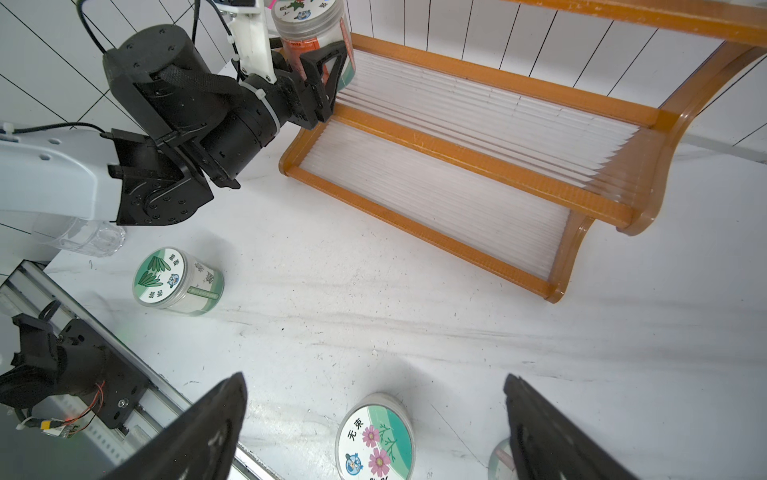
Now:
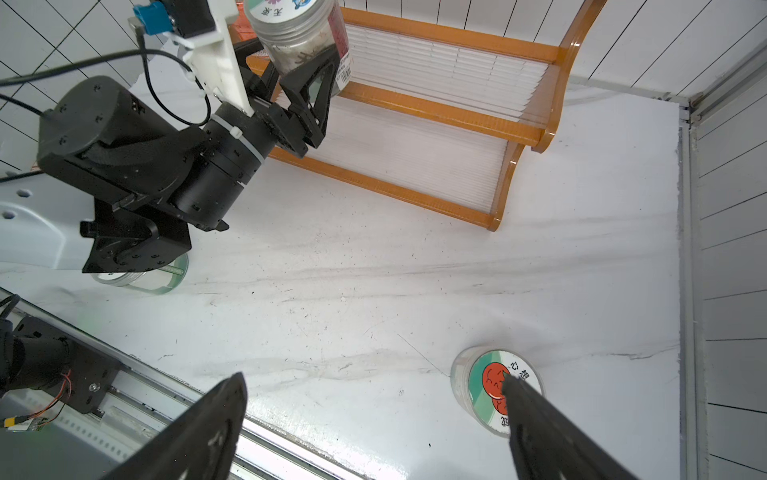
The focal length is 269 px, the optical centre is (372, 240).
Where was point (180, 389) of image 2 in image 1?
hidden
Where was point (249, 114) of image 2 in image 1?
moved
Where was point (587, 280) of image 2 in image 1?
[667, 380]
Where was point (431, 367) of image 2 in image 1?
[467, 451]
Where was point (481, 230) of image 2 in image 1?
[538, 298]
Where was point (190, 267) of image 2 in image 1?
[225, 291]
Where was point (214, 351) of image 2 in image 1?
hidden
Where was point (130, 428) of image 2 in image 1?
hidden
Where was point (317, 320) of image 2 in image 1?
[345, 371]
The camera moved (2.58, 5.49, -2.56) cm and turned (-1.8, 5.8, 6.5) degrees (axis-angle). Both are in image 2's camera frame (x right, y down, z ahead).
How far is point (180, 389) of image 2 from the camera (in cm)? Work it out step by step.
Match in image 1: hidden, so can't triangulate
Depth by eye ≈ 39.3 cm
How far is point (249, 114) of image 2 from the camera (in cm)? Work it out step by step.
Match in image 1: it moved, so can't triangulate
Depth by eye ≈ 24.3 cm
